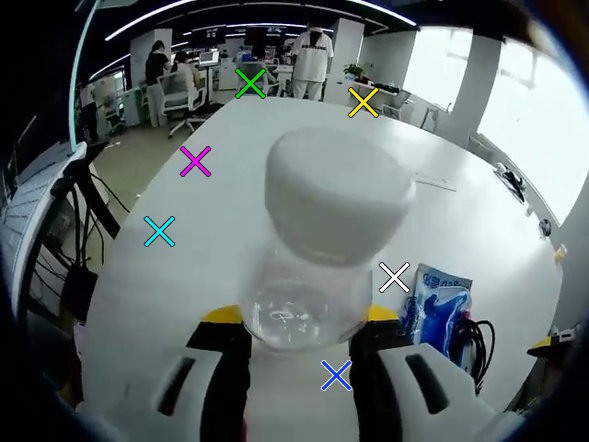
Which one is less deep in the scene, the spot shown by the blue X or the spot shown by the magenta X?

The spot shown by the blue X is nearer the lens.

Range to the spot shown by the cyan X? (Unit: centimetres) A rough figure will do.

Roughly 22 centimeters.

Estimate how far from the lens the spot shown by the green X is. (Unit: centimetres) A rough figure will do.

Somewhere near 197 centimeters.

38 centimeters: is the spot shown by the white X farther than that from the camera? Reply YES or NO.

NO.

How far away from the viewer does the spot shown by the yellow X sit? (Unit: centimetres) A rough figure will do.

I'd say 345 centimeters.

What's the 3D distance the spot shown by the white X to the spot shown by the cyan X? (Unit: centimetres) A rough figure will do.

My estimate is 32 centimeters.

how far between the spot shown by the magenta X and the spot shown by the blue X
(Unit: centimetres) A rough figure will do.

About 41 centimeters apart.

